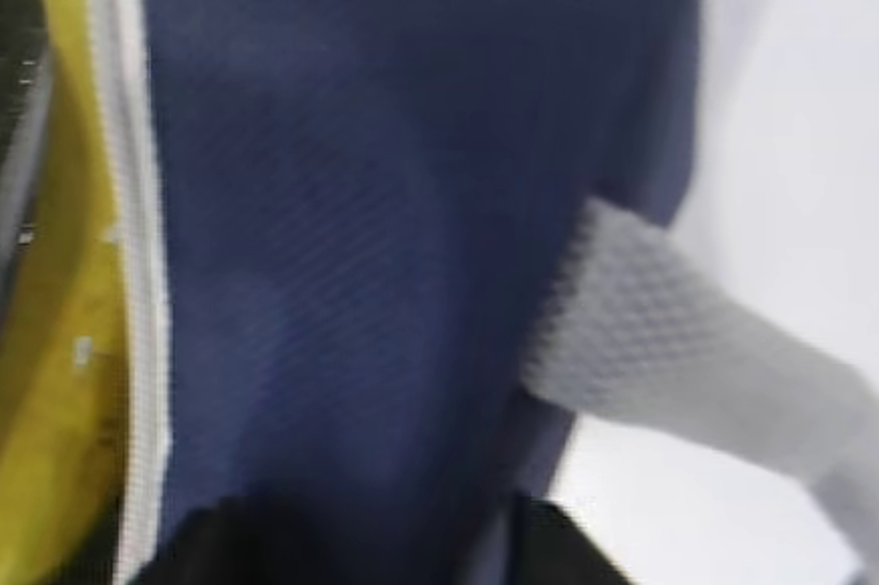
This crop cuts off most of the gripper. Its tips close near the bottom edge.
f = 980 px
How far forward along the gripper's axis does the banana at <51, 401> sit relative to the gripper's fingertips? (in inches)
Answer: About 5.0 in.
Looking at the image, does the banana at <51, 401> sit to the right of the end effector?
Answer: No.
